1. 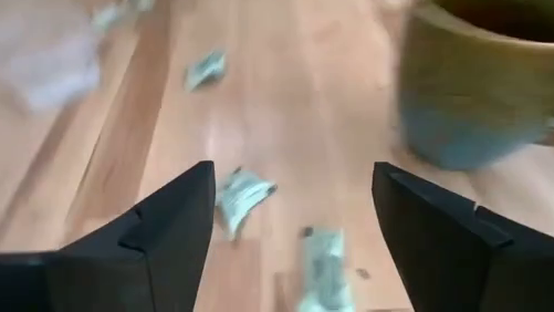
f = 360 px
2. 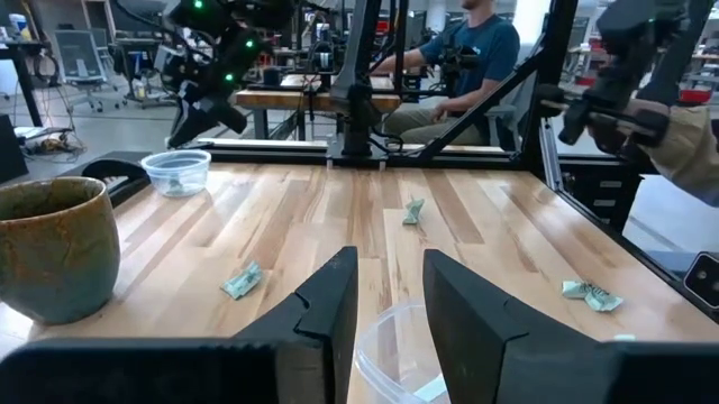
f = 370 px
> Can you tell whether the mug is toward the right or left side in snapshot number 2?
left
